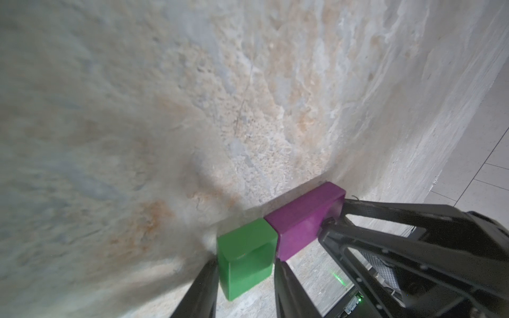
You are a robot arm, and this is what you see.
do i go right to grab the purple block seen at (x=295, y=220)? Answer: Yes
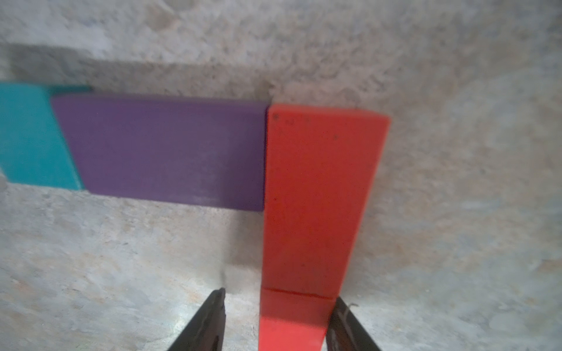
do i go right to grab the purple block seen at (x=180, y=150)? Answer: No
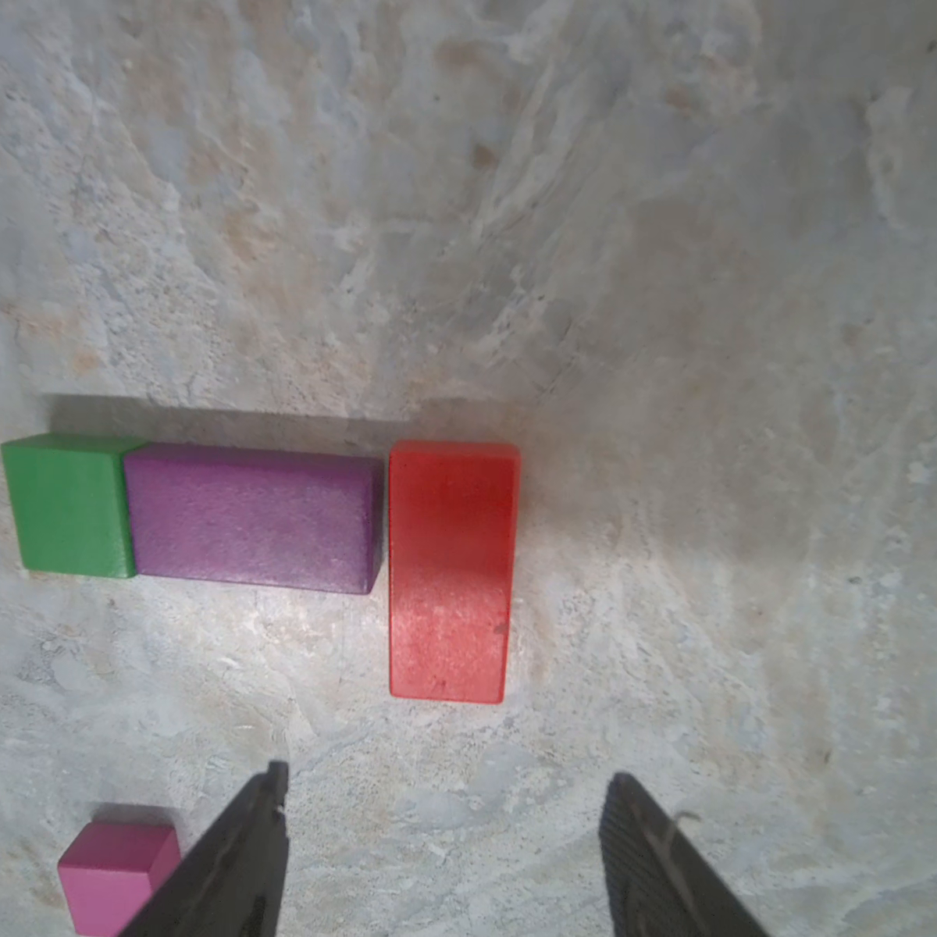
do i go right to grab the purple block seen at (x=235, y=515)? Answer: No
